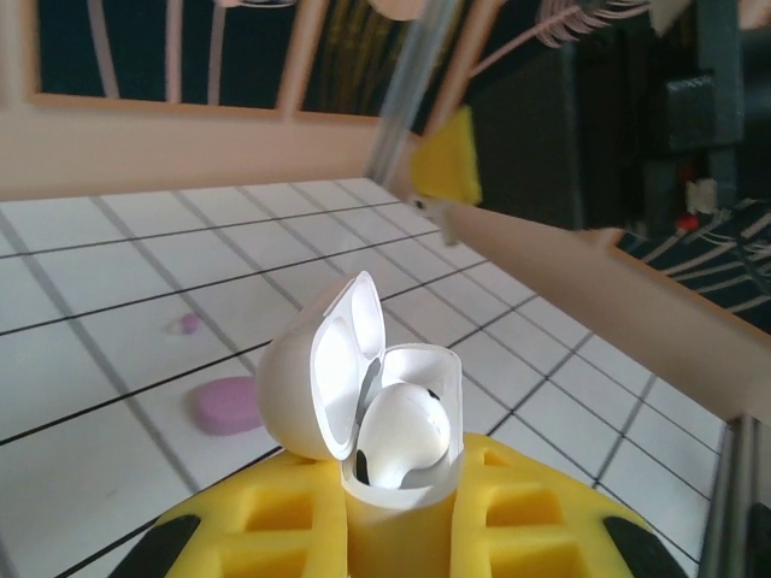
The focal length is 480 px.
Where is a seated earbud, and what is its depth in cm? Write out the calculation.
Location: (405, 424)
Endpoints: (361, 428), (448, 446)
Size in the image = sqrt((448 - 361)^2 + (446 - 428)^2) = 89 px
Real size: about 1.4 cm
Depth = focal length * real size / size in the image = 480 * 1.4 / 89 = 7.6 cm
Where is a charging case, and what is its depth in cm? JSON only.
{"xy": [317, 378], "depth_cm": 7.5}
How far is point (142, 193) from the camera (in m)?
0.596
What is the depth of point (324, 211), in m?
0.739
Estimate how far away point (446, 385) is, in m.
0.107
